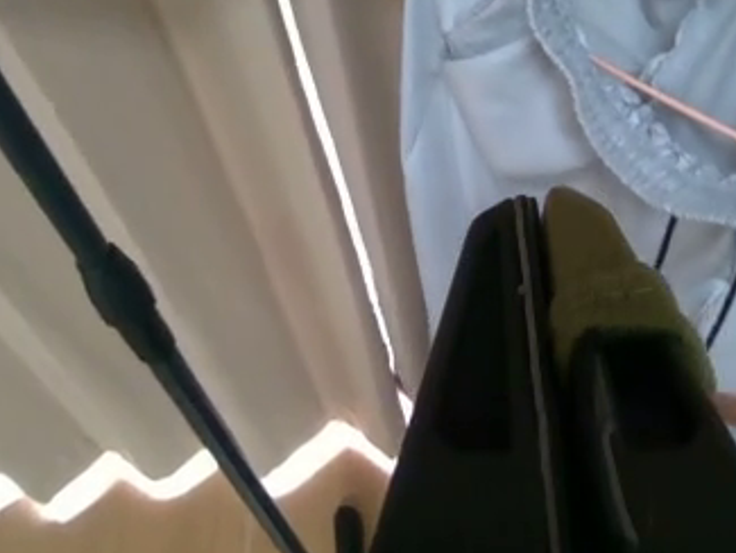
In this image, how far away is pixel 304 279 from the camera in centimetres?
83.0

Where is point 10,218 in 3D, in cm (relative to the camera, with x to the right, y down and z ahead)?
(-32.7, -5.5, 73.6)

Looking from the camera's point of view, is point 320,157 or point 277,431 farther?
point 277,431

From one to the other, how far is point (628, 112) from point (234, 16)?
32.2cm

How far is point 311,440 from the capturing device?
1.157 metres

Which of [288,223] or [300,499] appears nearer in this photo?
[288,223]

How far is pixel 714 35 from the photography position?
34.3 cm

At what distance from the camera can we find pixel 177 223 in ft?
2.410

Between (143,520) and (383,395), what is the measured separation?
0.456 m

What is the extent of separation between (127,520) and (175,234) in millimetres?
667

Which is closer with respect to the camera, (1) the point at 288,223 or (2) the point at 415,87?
(2) the point at 415,87

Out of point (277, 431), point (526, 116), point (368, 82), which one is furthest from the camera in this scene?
point (277, 431)

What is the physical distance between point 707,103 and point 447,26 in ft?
0.583

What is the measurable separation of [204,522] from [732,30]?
3.568 feet

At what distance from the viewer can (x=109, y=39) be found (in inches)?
22.58

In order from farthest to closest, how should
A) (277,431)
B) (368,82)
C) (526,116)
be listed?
(277,431), (368,82), (526,116)

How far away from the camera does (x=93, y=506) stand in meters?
1.257

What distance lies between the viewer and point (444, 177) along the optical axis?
563 millimetres

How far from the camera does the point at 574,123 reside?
428 millimetres

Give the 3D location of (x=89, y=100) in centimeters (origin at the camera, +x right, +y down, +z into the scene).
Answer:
(-21.7, -14.0, 61.6)

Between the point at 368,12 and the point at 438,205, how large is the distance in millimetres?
158

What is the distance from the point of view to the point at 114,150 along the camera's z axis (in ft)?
2.168

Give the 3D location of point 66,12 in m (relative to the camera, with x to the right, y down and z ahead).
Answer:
(-0.213, -0.190, 0.556)
